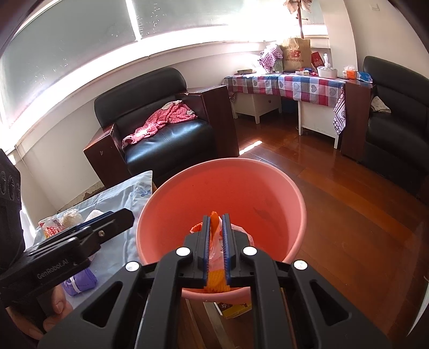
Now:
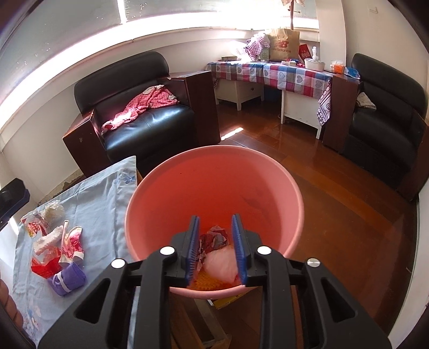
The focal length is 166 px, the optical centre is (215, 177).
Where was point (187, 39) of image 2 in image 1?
[202, 54]
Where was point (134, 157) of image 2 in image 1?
[150, 172]
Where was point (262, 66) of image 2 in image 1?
[276, 78]
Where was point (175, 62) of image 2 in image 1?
[192, 77]
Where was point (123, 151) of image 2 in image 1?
[143, 165]
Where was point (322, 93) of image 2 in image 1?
[336, 100]
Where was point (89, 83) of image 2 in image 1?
[108, 99]
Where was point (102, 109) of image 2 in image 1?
[122, 124]
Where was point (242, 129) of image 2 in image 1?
[261, 142]
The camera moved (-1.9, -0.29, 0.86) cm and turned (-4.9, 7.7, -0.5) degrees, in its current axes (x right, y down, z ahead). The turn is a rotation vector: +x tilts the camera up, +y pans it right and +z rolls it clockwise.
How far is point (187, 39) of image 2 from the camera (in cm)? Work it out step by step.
In image 1: (202, 54)
Lens distortion: too large to triangulate
Estimated depth ≈ 118.6 cm
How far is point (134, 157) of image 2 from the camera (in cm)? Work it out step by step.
In image 1: (150, 172)
Lens distortion: too large to triangulate
Estimated depth ≈ 33.5 cm
